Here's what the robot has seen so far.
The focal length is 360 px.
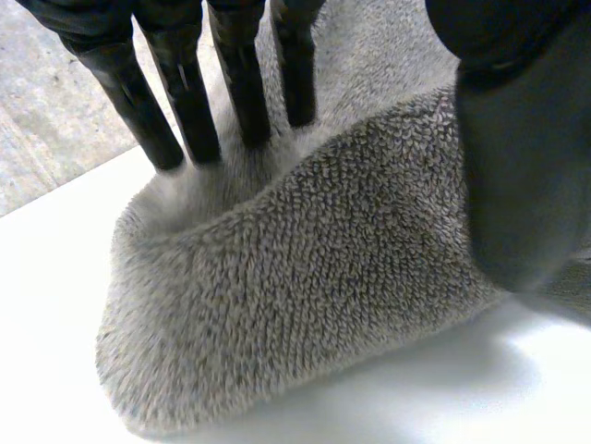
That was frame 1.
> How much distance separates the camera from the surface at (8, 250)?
42.8 centimeters
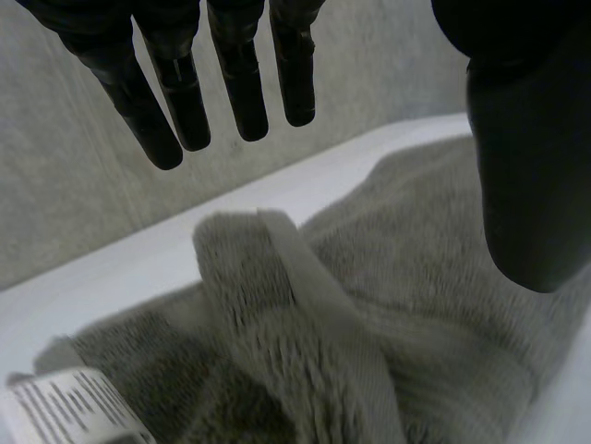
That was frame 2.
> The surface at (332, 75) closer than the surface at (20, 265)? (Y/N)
N
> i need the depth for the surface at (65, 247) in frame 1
39.6 centimeters
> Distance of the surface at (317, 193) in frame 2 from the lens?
50.6 centimeters
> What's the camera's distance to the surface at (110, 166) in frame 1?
62.2 centimeters
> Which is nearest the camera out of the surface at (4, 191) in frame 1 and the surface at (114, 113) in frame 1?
The surface at (4, 191) in frame 1
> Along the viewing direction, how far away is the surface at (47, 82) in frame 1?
58.3 centimeters
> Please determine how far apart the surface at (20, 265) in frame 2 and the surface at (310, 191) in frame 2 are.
41.0 centimeters
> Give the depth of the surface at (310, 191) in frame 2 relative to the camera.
52.5 centimeters
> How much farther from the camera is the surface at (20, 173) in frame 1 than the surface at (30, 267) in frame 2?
8.4 centimeters
